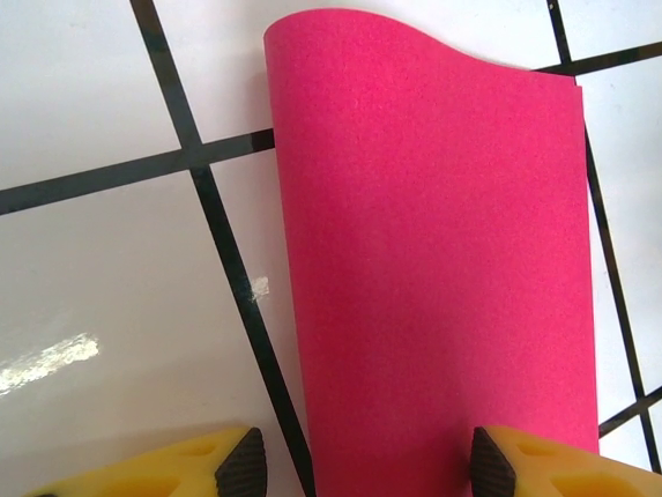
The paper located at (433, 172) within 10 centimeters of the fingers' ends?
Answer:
yes
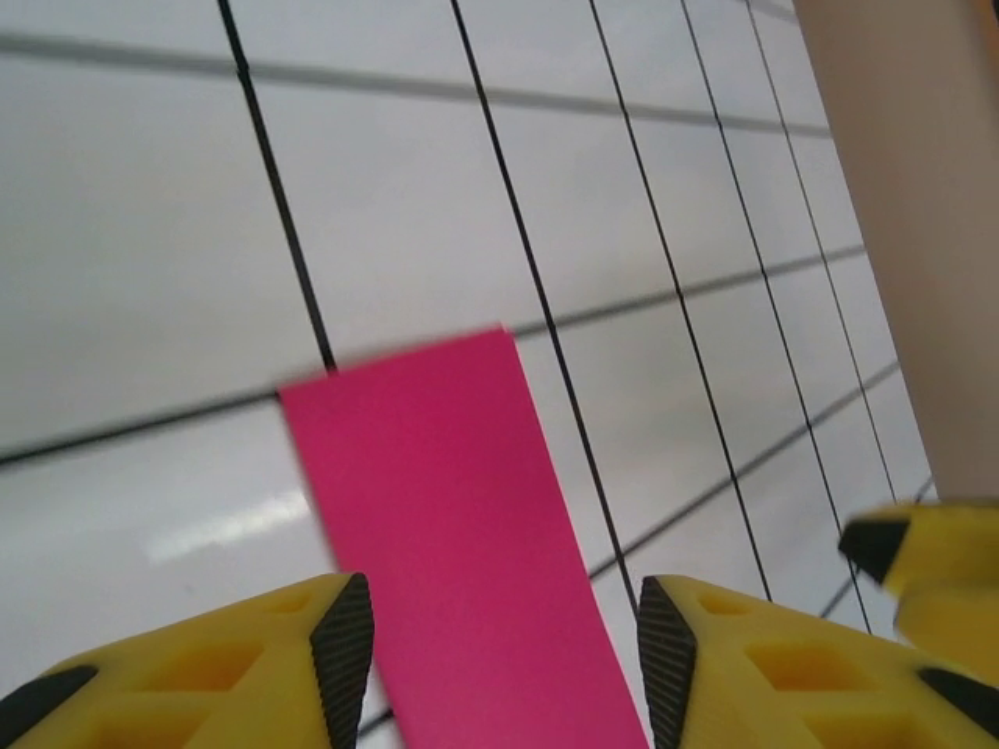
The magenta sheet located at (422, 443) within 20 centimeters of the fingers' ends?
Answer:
yes
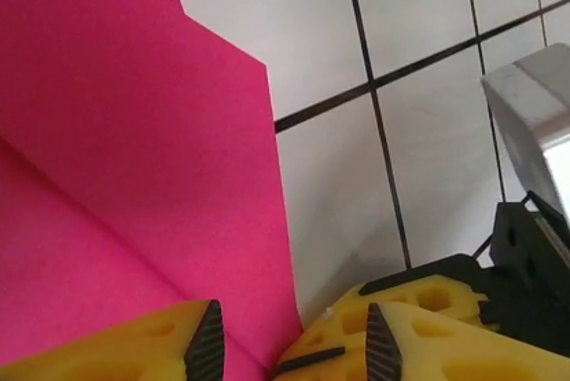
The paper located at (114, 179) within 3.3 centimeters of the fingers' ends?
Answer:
no
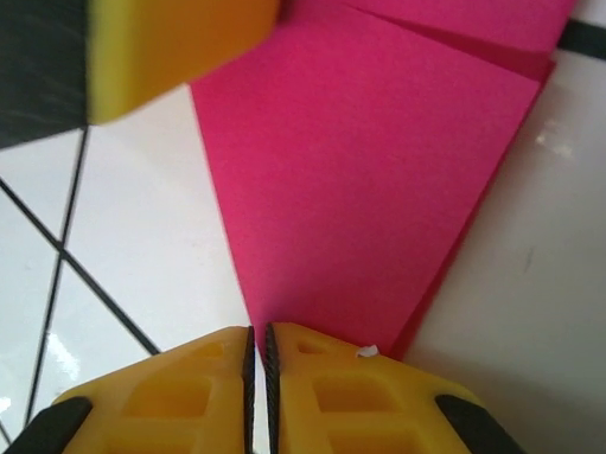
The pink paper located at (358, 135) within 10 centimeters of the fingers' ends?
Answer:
yes
